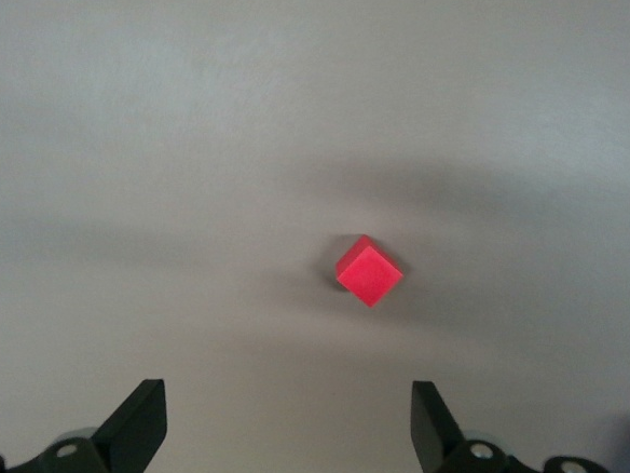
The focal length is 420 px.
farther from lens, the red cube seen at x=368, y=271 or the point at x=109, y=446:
the red cube seen at x=368, y=271
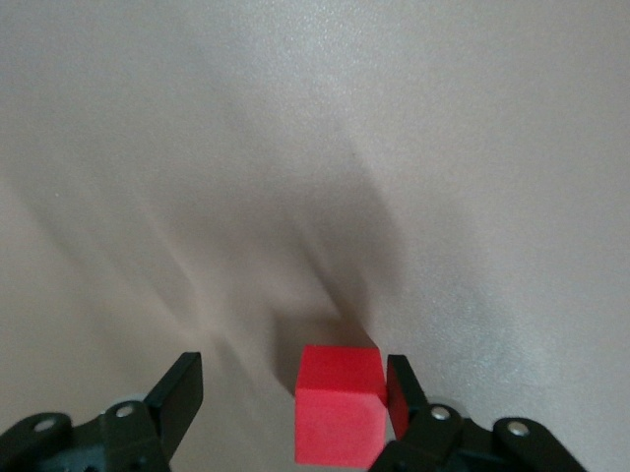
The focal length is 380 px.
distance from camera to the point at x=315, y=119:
0.154 m
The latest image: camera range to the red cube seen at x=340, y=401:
0.133 m
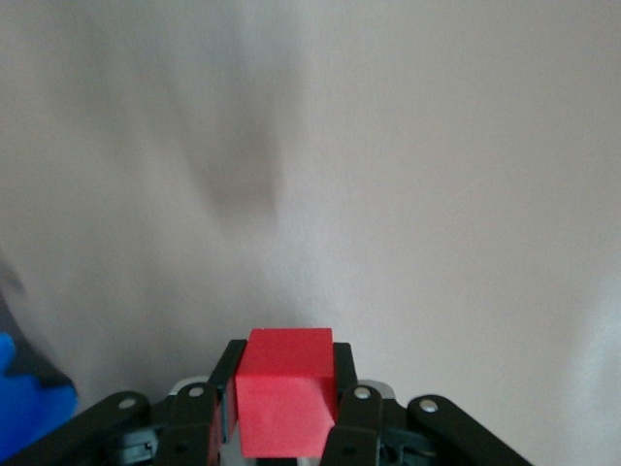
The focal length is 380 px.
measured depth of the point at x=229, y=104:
0.215 m
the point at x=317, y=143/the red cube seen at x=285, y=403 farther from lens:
the point at x=317, y=143
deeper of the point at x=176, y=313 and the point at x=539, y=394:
the point at x=539, y=394
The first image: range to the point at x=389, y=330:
0.351 m
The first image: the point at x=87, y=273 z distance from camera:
0.345 m
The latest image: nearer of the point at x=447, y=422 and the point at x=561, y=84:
the point at x=447, y=422
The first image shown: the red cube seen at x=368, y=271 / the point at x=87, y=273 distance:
0.233 m
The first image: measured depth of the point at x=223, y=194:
0.332 m
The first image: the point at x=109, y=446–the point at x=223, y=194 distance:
0.238 m
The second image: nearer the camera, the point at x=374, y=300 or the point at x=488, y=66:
the point at x=488, y=66
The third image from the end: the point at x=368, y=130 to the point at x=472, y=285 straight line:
0.150 m
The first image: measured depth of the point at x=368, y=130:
0.317 m
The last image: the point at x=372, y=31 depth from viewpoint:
0.212 m
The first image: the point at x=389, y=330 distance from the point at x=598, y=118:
0.225 m
